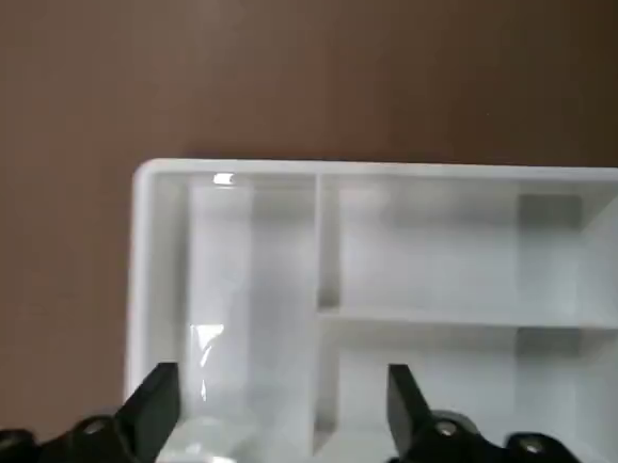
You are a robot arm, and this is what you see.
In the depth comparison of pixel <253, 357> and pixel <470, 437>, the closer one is pixel <470, 437>.
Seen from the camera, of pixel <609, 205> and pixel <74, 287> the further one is pixel <74, 287>.
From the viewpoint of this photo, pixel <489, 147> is 22.4 cm away.
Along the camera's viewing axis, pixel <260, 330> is 22.3 cm out.
